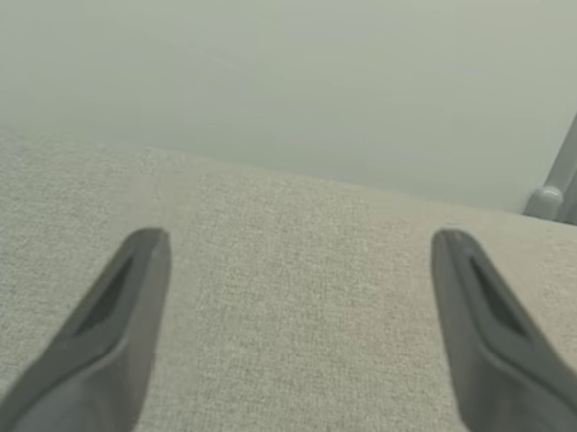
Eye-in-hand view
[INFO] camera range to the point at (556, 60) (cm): 60.7
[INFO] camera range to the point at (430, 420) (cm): 28.2
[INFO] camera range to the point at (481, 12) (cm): 58.0
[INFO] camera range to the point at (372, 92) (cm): 63.4
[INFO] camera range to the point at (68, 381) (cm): 7.9
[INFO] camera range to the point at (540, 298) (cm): 36.9
